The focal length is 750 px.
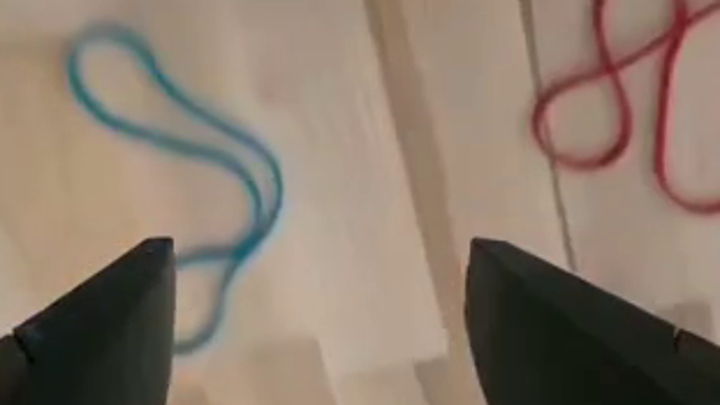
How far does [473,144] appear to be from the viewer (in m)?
0.240

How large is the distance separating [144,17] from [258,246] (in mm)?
83

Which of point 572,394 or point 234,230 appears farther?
point 234,230

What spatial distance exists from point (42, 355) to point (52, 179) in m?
0.185

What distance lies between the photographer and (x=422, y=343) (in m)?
0.269

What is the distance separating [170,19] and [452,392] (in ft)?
0.532

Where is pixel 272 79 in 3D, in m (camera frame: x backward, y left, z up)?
(-0.228, 0.027, 0.038)

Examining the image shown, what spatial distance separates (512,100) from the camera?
0.772 ft

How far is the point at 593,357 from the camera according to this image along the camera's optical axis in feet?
0.260

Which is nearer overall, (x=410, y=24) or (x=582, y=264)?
(x=410, y=24)

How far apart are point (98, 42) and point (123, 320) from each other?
16.5 cm

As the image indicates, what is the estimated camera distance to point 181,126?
0.232 m

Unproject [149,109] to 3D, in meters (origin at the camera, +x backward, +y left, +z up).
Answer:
(-0.229, 0.066, 0.029)

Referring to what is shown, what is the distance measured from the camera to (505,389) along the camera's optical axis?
3.97 inches

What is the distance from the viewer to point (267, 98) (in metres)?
0.230

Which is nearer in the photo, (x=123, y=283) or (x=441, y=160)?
(x=123, y=283)

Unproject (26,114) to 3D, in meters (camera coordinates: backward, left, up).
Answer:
(-0.227, 0.106, 0.028)

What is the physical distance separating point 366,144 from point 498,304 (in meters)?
0.142

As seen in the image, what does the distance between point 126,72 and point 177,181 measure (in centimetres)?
3.9

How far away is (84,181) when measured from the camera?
0.779ft

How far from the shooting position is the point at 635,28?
0.229 metres

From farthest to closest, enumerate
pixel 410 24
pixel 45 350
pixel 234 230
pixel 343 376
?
pixel 343 376 > pixel 234 230 > pixel 410 24 > pixel 45 350

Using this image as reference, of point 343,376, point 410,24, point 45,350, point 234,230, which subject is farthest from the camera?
point 343,376
